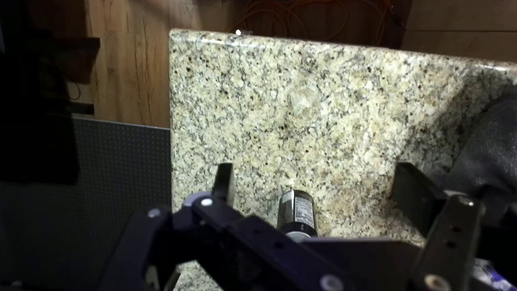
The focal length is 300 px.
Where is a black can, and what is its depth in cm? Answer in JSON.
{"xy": [297, 217], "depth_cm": 45.3}
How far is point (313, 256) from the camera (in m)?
0.078
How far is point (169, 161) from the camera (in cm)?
154.7
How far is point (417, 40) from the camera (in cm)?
102.3
